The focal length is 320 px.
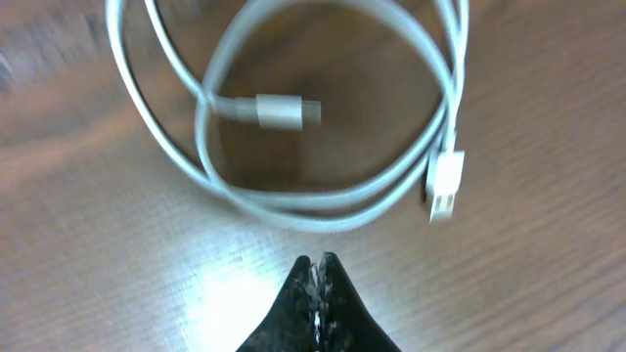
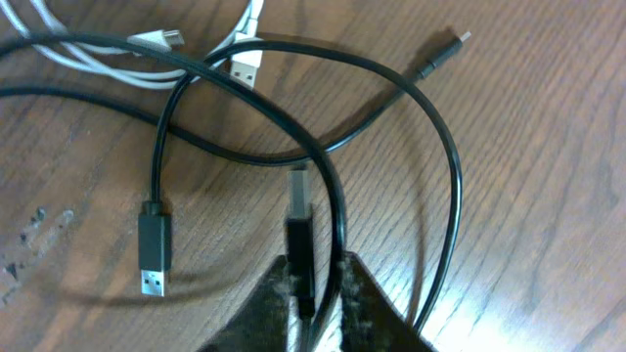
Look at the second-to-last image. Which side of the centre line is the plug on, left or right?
right

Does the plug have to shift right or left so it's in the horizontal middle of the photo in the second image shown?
right

